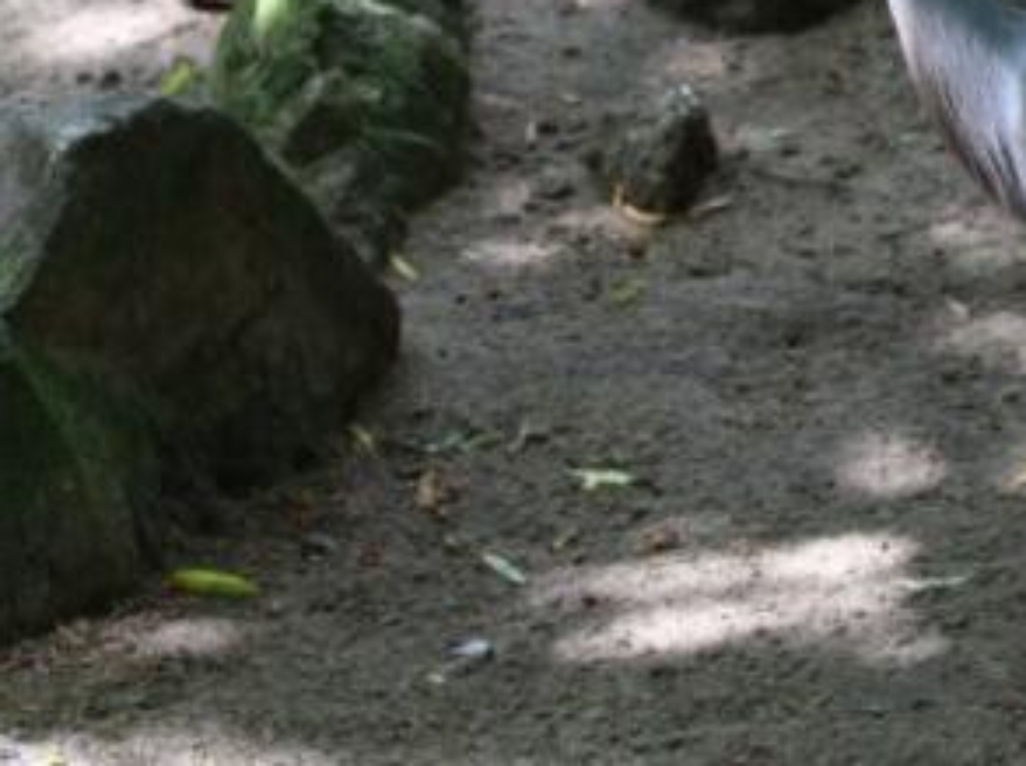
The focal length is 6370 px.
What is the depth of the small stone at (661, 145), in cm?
1289.8
